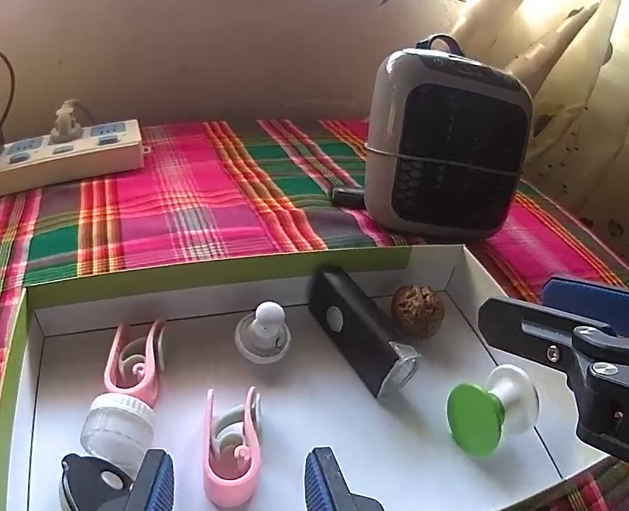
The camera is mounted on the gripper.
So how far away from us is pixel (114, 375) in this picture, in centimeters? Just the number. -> 16.6
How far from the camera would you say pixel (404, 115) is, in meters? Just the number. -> 0.271
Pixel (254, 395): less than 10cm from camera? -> Nope.
